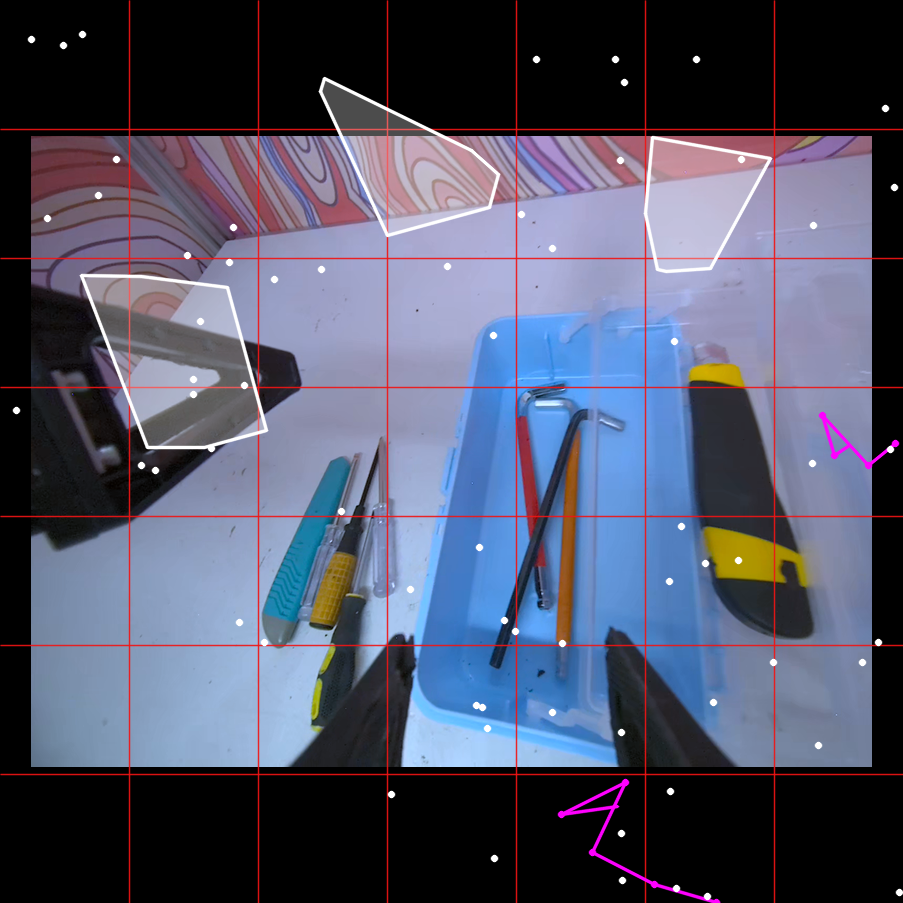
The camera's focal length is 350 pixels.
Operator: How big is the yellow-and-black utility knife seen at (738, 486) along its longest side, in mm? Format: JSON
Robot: {"value_mm": 141}
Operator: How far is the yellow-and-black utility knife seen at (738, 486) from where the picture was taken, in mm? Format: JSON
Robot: {"value_mm": 180}
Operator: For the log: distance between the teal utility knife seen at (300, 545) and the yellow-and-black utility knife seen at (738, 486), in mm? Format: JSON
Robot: {"value_mm": 336}
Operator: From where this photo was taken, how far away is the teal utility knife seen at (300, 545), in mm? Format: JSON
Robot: {"value_mm": 316}
